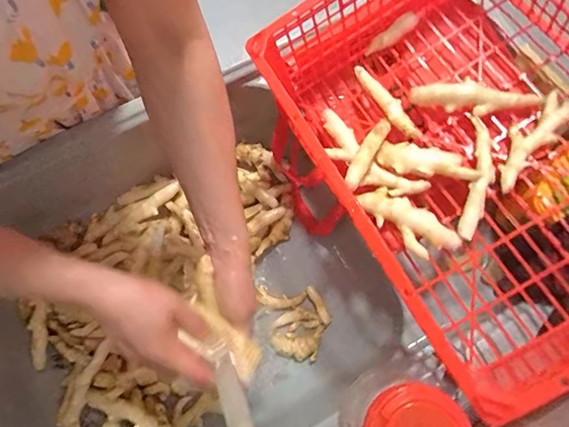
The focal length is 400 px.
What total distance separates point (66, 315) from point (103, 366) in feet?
0.31

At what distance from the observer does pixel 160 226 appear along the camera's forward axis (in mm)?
650

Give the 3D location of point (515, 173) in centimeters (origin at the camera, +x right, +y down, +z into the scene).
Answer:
(25.9, -4.5, 45.0)

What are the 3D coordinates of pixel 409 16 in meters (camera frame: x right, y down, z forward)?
(0.164, -0.260, 0.529)

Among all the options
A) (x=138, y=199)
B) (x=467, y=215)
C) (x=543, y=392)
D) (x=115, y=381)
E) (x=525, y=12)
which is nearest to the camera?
(x=543, y=392)

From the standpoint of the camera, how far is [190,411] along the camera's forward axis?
22.98 inches

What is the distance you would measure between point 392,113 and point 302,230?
0.25m

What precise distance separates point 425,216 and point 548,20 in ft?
0.90

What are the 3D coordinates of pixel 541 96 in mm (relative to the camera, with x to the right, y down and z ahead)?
(299, -136, 466)

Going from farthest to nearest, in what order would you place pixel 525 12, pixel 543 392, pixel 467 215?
pixel 525 12 > pixel 467 215 > pixel 543 392

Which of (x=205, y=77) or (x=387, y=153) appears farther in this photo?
(x=387, y=153)

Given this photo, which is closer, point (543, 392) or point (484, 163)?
point (543, 392)

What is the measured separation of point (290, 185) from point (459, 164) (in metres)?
0.27

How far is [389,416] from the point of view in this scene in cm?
31.5

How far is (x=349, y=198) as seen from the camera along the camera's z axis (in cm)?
38.6

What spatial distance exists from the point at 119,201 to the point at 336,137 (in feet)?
1.22

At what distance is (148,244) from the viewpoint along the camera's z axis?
0.64 meters

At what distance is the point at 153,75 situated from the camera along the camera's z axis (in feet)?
1.19

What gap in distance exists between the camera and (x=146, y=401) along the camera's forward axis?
578 millimetres

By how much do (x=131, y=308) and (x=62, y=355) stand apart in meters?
0.33

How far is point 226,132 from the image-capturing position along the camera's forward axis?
1.291 feet

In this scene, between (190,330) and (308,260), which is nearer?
(190,330)

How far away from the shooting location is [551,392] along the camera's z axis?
0.30 meters
